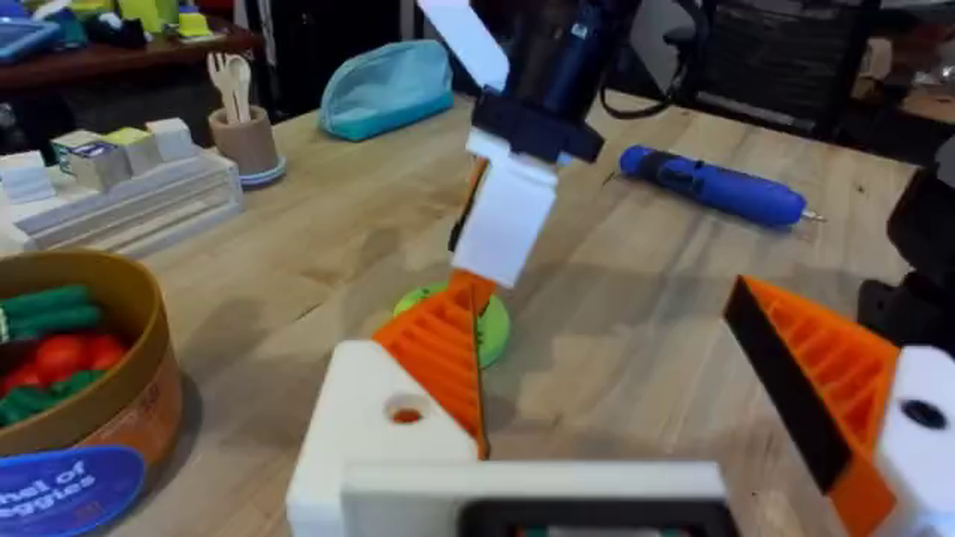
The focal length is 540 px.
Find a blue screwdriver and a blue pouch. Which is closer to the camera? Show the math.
Blue screwdriver: pixel (737, 193), depth ≈ 58.3 cm
Blue pouch: pixel (390, 87), depth ≈ 72.0 cm
Compare the depths: 58.3 < 72.0
Closer: blue screwdriver
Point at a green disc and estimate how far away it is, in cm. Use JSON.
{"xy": [496, 319], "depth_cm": 41.1}
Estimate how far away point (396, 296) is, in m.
0.454
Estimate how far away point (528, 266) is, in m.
0.502
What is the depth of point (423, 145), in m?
0.704
